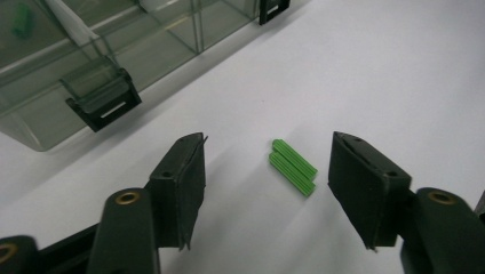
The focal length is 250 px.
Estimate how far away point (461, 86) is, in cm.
15.5
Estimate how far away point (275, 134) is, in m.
0.130
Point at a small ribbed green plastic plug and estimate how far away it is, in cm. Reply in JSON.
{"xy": [281, 147], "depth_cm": 12.3}
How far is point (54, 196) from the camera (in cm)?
10.8
